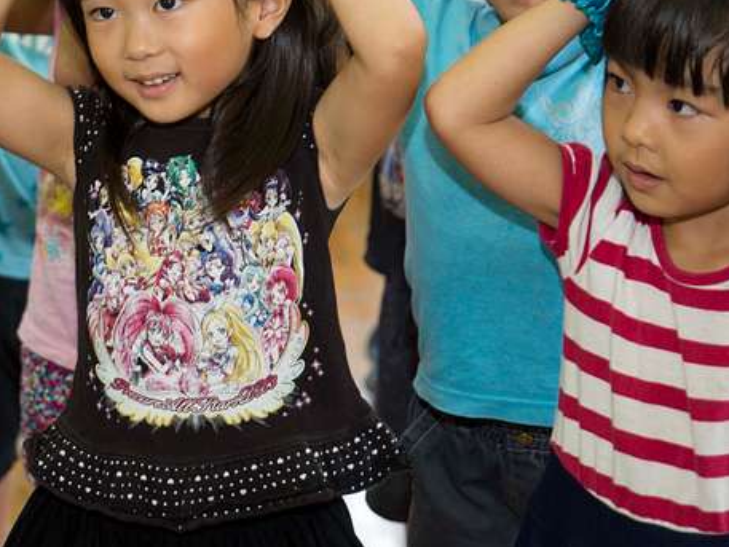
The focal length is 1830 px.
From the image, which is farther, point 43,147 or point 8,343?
point 8,343

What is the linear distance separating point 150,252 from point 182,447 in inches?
6.9

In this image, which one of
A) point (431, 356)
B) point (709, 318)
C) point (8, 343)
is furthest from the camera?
point (8, 343)

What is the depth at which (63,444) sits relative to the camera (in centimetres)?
167

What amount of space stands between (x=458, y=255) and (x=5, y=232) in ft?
2.32

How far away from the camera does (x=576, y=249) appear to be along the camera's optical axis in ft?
5.53

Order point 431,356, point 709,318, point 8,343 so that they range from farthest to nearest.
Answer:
point 8,343 → point 431,356 → point 709,318

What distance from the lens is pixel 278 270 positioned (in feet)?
5.38

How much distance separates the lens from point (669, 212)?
1.58 m

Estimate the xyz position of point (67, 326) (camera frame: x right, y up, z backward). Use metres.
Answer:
(-0.33, -0.06, -2.03)

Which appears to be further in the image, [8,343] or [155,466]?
[8,343]

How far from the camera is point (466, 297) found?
1.87m

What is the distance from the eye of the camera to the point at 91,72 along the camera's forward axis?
1.76 m

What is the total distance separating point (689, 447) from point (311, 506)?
13.1 inches

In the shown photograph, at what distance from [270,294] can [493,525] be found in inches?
15.6

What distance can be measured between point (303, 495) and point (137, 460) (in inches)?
5.9

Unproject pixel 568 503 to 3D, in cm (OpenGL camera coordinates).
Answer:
(18, -21, -168)

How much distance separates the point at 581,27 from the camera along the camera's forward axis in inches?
65.5

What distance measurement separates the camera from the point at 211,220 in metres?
1.62

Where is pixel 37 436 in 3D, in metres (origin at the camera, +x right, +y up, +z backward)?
(-0.31, -0.16, -1.75)

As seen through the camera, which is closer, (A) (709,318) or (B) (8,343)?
(A) (709,318)

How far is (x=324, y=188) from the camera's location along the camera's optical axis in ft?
5.50

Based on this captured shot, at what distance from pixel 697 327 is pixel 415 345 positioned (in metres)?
0.81
